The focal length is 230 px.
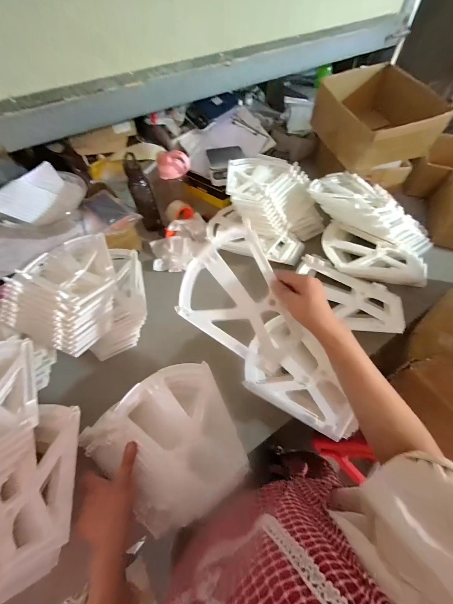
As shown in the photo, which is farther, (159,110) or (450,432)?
(159,110)

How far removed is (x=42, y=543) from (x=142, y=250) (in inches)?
27.80

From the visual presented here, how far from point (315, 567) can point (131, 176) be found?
0.848m

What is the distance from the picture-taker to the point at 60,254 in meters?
0.586

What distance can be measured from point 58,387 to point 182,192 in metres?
0.751

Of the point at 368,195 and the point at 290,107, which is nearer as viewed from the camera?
the point at 368,195

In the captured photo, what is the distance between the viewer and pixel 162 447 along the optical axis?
0.438 meters

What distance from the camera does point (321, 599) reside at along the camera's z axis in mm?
168

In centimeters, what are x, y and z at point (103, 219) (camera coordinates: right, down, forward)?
(-36.0, -24.0, 67.2)

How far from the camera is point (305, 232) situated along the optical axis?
79.0 centimetres

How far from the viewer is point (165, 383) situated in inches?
19.32

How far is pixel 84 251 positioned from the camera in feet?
1.901

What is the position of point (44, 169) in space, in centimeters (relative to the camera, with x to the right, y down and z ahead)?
(-53.0, -38.8, 67.0)

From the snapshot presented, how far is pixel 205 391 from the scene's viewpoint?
1.538 feet

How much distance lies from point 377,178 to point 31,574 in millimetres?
1324

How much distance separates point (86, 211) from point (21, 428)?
1.892ft

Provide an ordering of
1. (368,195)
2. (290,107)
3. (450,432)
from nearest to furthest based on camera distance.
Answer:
1. (450,432)
2. (368,195)
3. (290,107)

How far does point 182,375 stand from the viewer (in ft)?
1.622

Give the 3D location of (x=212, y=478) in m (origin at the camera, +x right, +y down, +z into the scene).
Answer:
(-0.025, 0.300, 0.390)

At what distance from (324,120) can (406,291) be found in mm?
604

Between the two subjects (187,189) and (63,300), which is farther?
(187,189)

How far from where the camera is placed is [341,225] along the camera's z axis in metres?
0.728

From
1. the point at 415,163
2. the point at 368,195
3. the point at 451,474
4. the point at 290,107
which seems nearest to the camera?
the point at 451,474
